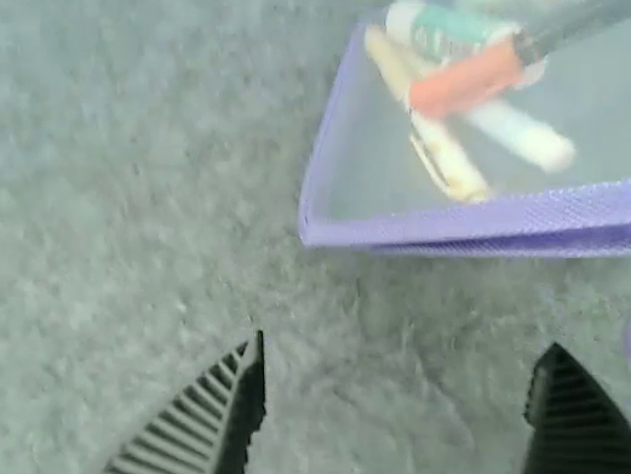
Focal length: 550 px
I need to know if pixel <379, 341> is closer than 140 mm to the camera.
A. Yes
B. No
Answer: B
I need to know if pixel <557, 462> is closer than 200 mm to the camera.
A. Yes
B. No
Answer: A
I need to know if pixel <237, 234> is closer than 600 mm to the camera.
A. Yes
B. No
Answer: A
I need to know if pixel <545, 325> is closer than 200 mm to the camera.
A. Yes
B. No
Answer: B
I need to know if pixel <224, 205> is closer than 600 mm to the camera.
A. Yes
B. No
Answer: A
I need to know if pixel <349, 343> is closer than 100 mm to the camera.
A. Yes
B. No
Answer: B
